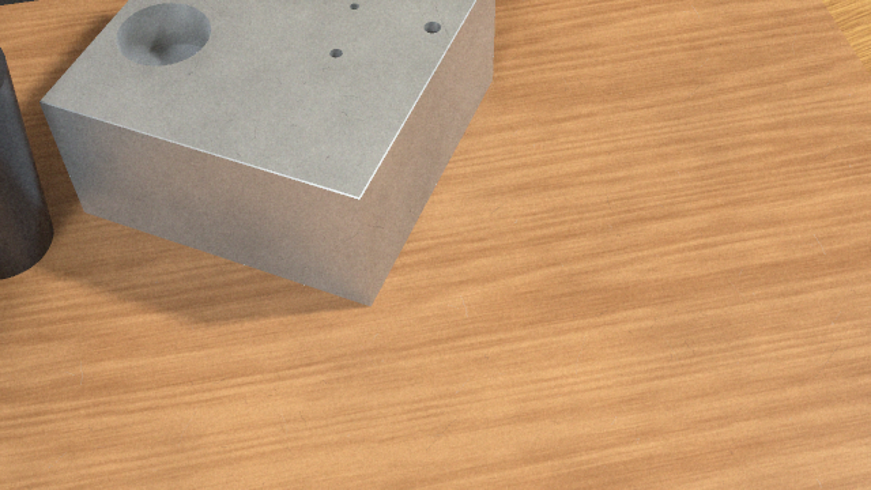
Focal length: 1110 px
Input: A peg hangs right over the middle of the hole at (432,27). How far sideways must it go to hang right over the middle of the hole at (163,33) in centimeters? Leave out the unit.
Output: 12.1
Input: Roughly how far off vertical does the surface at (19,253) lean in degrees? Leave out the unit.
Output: 6
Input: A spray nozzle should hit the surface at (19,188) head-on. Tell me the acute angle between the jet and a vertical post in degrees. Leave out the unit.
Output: 84
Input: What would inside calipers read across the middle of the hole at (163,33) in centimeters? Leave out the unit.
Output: 4.2
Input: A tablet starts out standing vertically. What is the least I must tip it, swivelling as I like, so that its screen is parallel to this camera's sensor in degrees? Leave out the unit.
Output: 52
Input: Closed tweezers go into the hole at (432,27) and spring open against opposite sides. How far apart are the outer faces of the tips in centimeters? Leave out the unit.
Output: 0.8
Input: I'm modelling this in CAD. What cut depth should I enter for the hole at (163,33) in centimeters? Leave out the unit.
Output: 2.5
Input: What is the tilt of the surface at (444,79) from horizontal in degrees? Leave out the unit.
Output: 90
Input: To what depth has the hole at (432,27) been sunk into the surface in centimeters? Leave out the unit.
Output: 0.6
